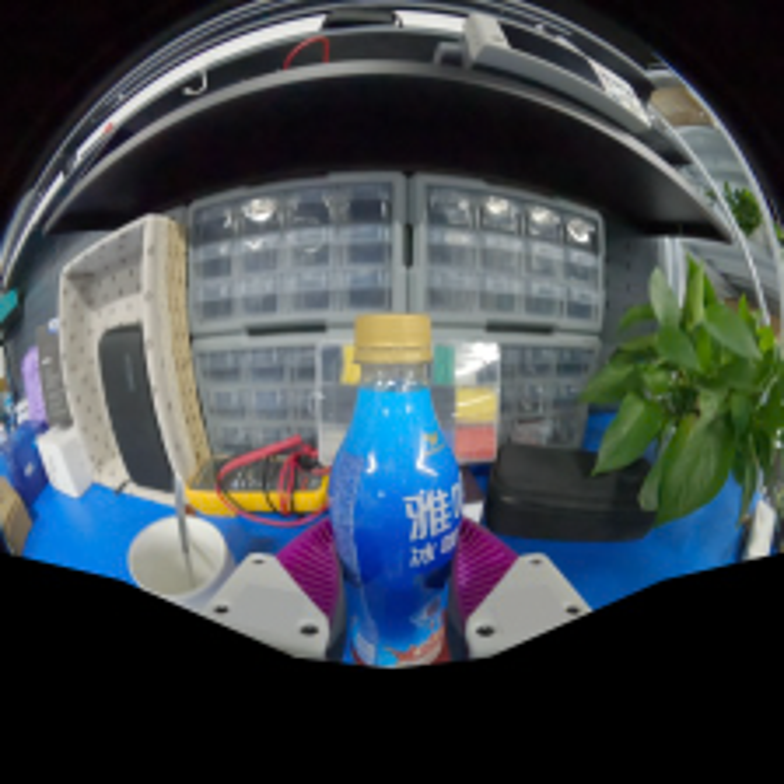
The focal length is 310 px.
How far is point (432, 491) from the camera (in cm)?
9.4
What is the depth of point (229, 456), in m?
0.379
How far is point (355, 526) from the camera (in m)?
0.094
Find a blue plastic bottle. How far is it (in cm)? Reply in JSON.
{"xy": [397, 495], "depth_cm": 9.1}
